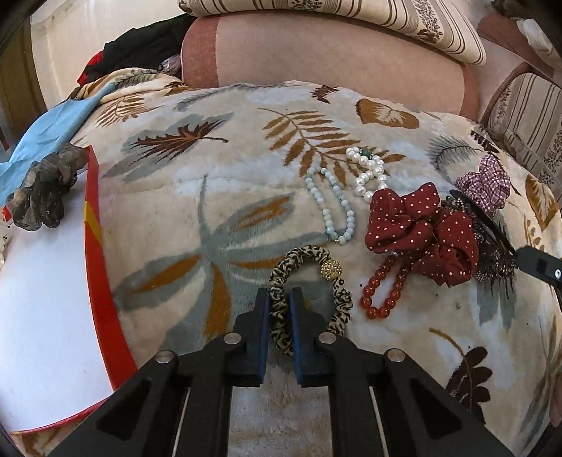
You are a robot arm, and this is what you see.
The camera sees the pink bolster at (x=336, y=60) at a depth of 36 cm.
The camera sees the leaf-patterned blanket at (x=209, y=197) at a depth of 16 cm.
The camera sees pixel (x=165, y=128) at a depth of 24 cm.
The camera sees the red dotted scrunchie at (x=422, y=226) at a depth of 12 cm.
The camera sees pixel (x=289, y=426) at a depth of 8 cm.
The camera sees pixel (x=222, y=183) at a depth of 17 cm.
